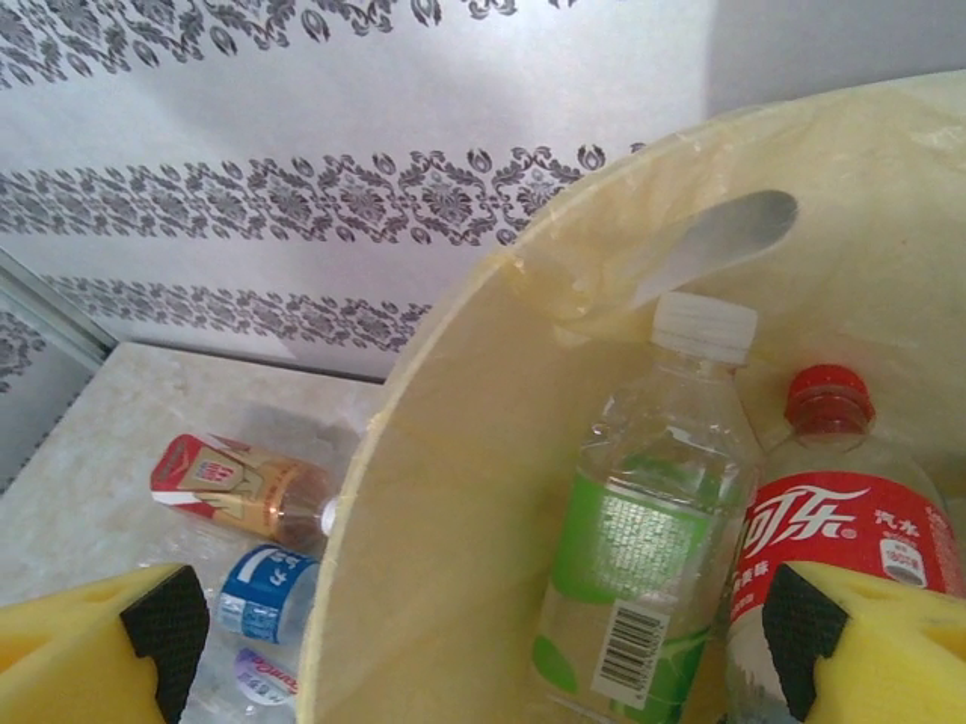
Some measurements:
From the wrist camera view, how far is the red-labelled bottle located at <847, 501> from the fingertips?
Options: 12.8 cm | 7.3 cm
12.8 cm
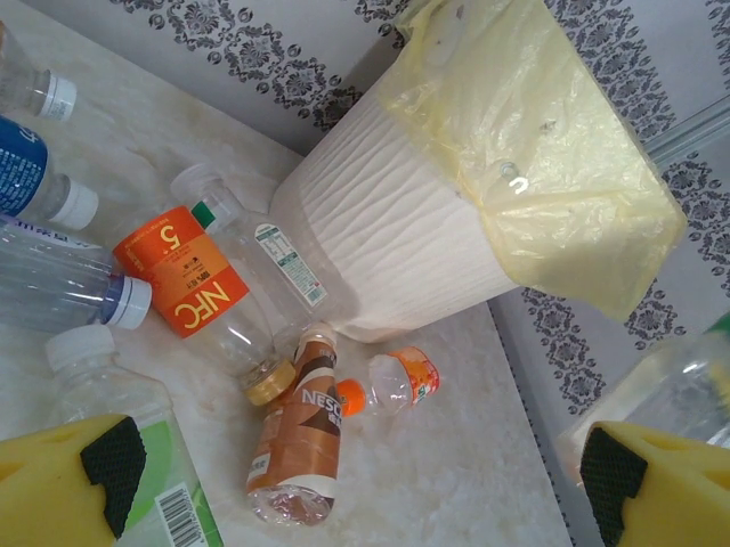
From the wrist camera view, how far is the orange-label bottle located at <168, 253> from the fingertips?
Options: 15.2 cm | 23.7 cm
23.7 cm
